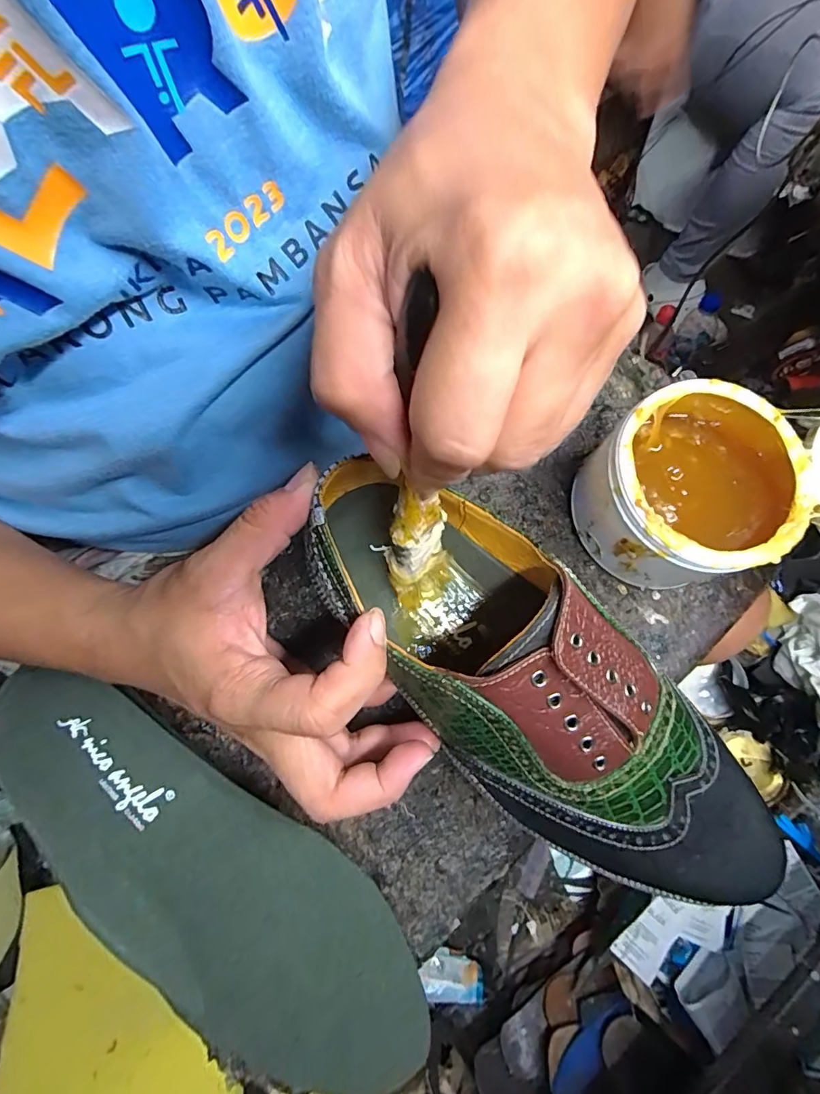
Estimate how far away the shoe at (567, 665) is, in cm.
22.2
